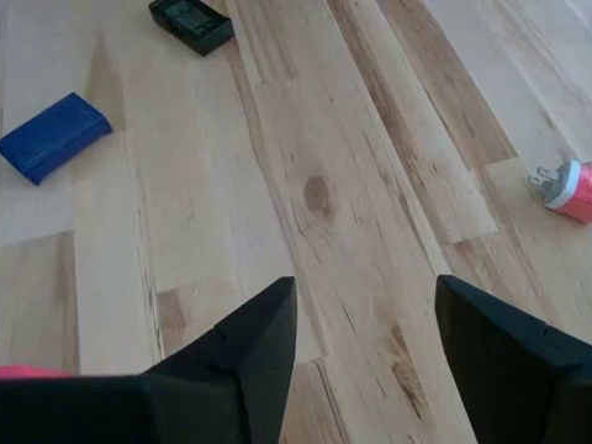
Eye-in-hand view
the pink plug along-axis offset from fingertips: 15 centimeters
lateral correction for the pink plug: right 14 centimeters
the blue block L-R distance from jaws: left 20 centimeters
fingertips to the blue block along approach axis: 17 centimeters
